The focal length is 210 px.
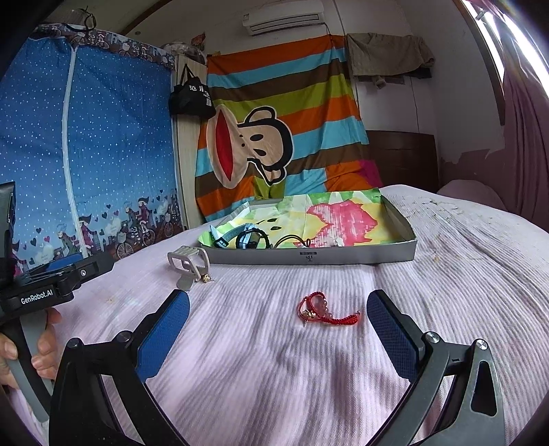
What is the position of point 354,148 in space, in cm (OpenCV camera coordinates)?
(57.0, -60.2, 137.6)

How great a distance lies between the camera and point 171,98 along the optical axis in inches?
41.58

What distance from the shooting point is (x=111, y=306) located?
198 mm

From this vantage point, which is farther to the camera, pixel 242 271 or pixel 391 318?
pixel 242 271

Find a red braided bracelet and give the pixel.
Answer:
(323, 311)

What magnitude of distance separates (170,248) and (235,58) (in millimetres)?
1907

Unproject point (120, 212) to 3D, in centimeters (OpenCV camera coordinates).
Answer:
(-73.1, -9.1, 79.8)

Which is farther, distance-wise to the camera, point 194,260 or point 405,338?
point 194,260

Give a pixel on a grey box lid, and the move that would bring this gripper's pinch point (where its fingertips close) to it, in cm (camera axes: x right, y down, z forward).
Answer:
(343,257), offset (9.4, 0.0, 15.5)

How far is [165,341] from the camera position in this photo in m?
0.077

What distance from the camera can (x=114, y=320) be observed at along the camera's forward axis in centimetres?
18.0

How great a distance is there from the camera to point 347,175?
4.262ft

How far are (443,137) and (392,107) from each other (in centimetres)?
49.7

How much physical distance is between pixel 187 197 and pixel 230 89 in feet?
3.314

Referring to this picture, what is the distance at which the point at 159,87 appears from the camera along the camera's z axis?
3.102 ft

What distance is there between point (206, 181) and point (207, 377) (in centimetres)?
148.0

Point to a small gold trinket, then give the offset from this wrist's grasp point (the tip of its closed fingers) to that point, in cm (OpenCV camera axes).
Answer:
(207,280), offset (-9.6, 3.1, 14.8)

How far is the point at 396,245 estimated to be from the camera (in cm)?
25.8

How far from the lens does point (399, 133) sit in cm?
135.8

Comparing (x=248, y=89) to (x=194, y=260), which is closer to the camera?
(x=194, y=260)
